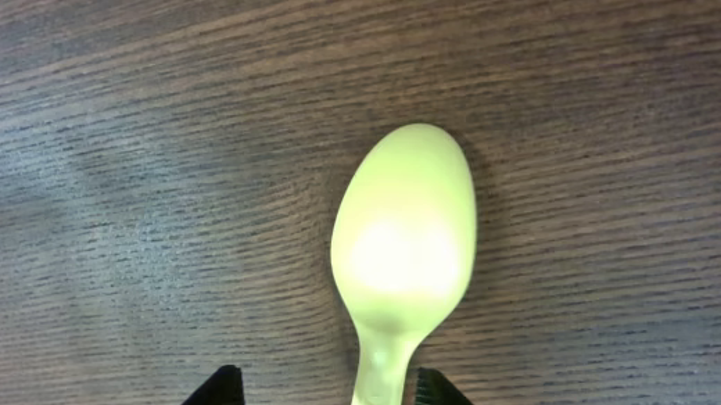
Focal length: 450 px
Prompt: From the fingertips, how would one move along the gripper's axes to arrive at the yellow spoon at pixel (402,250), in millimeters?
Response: 16 mm right, then 24 mm up, then 16 mm forward

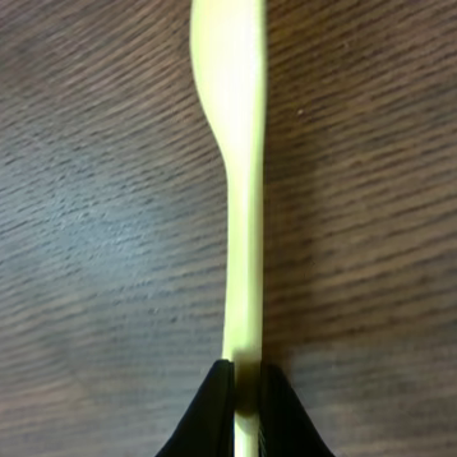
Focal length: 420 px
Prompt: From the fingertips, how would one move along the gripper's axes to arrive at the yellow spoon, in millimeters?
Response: 4 mm left, then 70 mm up, then 31 mm forward

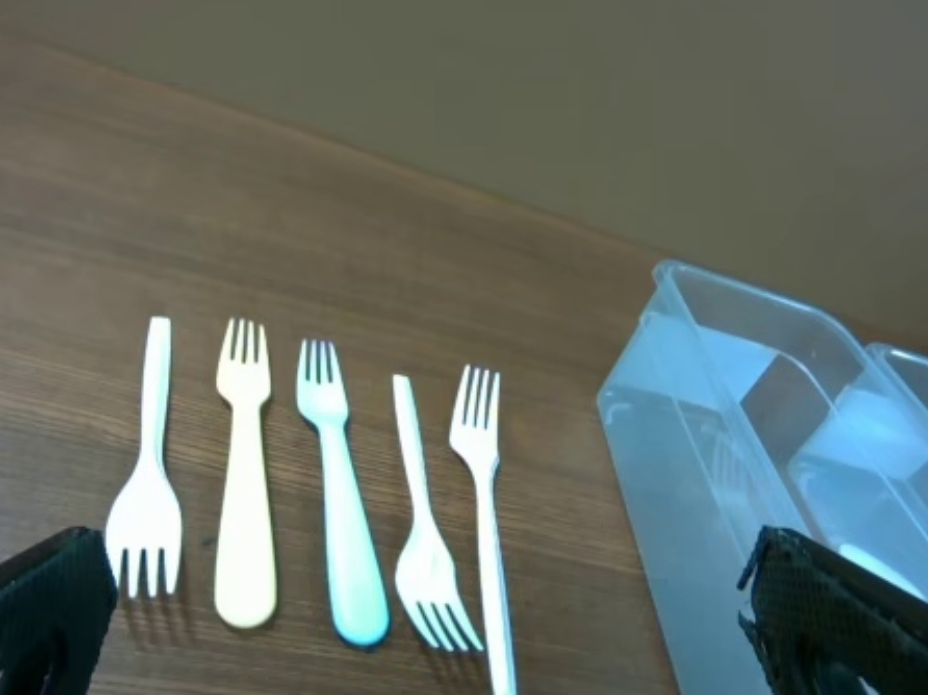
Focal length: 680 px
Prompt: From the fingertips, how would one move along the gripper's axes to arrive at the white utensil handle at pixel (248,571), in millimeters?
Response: 71 mm left, then 124 mm down, then 116 mm forward

